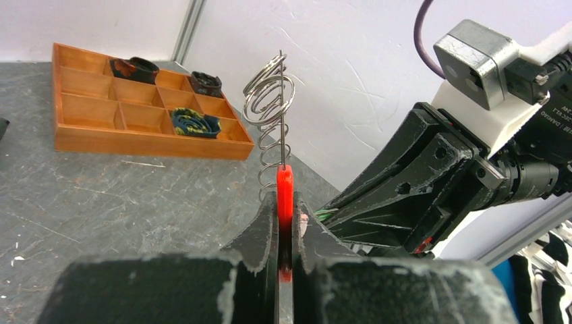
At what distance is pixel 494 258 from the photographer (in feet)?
2.330

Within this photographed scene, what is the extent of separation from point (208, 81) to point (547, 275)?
0.999m

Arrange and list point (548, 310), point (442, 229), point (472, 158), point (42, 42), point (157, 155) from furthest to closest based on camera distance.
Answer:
point (548, 310)
point (42, 42)
point (157, 155)
point (442, 229)
point (472, 158)

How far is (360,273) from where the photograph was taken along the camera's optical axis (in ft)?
0.106

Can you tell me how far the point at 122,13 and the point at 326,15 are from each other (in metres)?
0.479

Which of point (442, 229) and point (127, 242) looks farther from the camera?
point (127, 242)

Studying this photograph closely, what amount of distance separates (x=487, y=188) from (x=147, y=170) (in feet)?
1.588

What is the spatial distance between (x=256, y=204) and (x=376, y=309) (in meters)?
0.553

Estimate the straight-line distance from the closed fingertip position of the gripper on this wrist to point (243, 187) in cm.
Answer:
45.3

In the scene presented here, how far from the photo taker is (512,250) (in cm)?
68.7

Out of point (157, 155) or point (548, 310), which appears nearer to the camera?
point (157, 155)

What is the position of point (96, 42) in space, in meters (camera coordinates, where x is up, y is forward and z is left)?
(0.277, 0.662, 0.446)

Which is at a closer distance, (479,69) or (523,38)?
(479,69)

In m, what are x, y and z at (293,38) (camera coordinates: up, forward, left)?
(0.321, 0.748, -0.008)

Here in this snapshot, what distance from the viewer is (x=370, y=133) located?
0.740 m

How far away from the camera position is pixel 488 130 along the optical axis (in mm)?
182

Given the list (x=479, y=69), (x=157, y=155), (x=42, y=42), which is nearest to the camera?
(x=479, y=69)

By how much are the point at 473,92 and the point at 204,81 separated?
26.43 inches

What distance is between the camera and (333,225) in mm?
212

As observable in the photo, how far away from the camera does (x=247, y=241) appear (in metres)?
0.085

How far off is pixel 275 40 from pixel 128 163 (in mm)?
488

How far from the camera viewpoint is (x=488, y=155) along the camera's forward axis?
183 millimetres

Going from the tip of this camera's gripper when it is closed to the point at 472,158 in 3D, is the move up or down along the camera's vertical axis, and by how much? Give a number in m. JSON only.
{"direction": "up", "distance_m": 0.022}

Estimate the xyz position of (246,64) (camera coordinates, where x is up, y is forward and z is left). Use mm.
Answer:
(278, 822, 125)

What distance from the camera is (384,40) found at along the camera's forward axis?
0.665 metres

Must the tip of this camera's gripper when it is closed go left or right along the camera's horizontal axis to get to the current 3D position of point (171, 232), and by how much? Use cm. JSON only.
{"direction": "left", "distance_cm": 17.5}

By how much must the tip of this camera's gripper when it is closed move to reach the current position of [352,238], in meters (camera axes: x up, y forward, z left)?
(-0.041, 0.080, -0.051)
